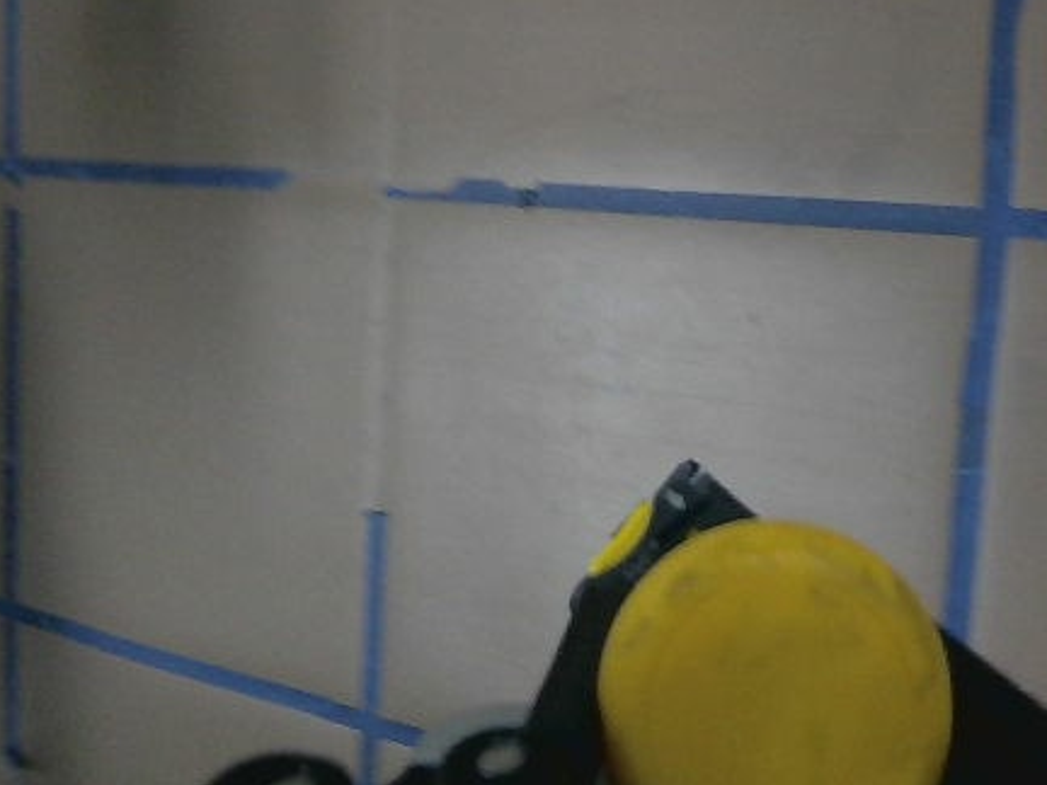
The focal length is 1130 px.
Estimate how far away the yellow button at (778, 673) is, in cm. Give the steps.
Actual size ≈ 3.7 cm
Edges: (602, 673), (946, 673)
Apparent size = 946 − 602 = 344 px
Distance = focal length × actual size ÷ apparent size = 1130 × 3.7 ÷ 344 = 12.2 cm
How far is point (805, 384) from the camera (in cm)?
40.3
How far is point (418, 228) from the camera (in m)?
0.47
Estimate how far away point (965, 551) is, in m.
0.38
